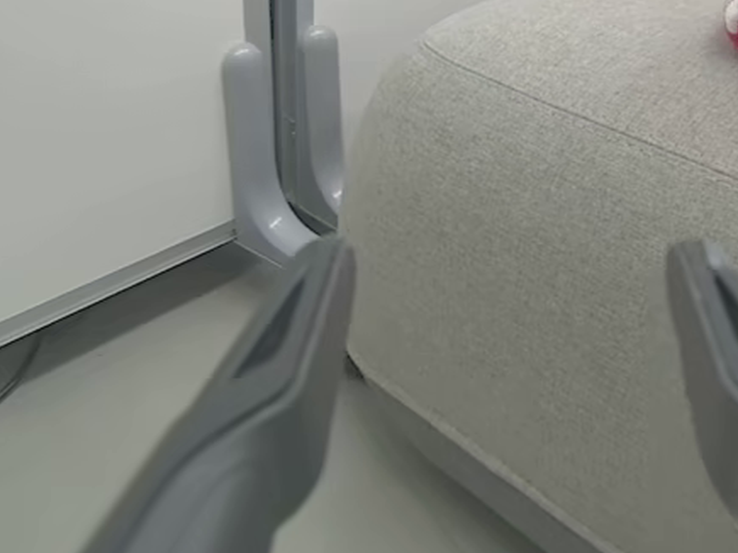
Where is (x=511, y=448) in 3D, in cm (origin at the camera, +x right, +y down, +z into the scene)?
(8.0, 9.5, 46.0)

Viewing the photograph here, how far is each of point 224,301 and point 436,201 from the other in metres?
0.408

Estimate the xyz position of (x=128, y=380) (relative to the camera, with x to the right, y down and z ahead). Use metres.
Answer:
(-0.188, 0.082, 0.725)

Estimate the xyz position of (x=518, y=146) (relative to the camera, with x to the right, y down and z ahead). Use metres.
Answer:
(0.073, -0.063, 0.396)

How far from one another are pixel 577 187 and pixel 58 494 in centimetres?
44.3

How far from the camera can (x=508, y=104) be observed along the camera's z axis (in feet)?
1.330

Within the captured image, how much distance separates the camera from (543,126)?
15.24 inches

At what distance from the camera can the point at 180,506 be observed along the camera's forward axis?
7.4 centimetres

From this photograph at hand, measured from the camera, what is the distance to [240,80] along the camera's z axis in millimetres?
697

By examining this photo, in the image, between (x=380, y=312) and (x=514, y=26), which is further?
(x=380, y=312)

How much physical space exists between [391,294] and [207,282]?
37.0 cm

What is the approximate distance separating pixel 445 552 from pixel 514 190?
0.954 feet

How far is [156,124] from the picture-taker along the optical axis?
0.671 m

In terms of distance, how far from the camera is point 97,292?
706mm

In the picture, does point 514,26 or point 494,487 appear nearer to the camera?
point 514,26

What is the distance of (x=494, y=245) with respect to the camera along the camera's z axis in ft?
1.351

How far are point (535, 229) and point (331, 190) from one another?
0.425 meters

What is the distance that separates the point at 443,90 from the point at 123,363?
0.421 m

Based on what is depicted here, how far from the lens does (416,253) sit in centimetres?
46.5

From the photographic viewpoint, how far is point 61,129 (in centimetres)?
61.9
